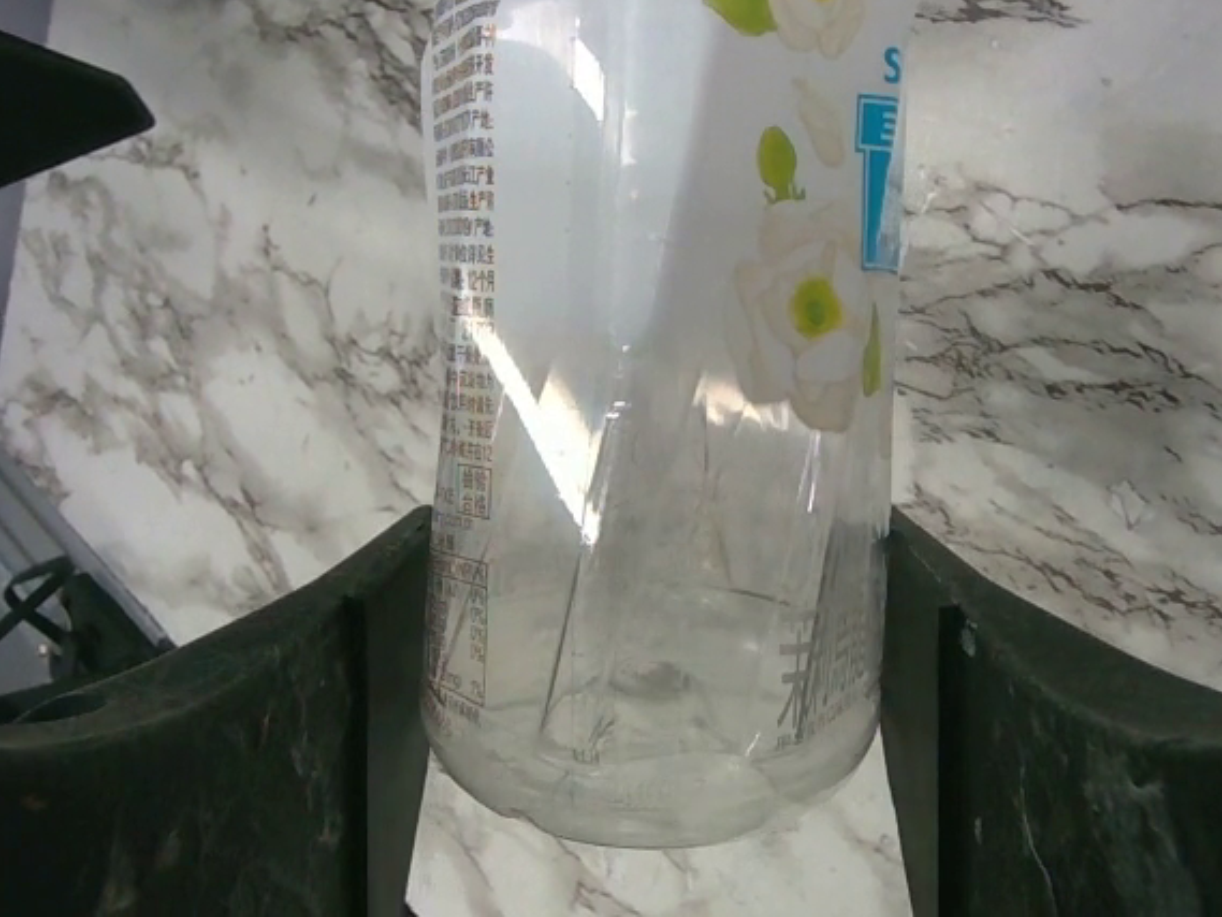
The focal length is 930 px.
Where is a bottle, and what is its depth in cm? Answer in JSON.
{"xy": [662, 67], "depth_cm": 9.2}
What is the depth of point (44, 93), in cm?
21.0
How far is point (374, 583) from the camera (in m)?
0.107
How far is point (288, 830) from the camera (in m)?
0.082
